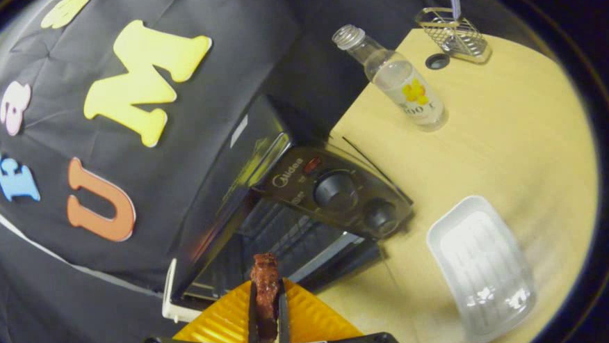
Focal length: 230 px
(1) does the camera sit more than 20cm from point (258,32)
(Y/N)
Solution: Y
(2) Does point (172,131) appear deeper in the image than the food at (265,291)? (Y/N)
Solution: Y
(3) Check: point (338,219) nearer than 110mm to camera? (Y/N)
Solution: N
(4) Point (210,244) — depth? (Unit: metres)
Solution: Looks like 0.192m.
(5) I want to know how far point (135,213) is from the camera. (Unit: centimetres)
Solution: Roughly 55.4cm.
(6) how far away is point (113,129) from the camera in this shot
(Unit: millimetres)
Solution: It's about 463mm away.
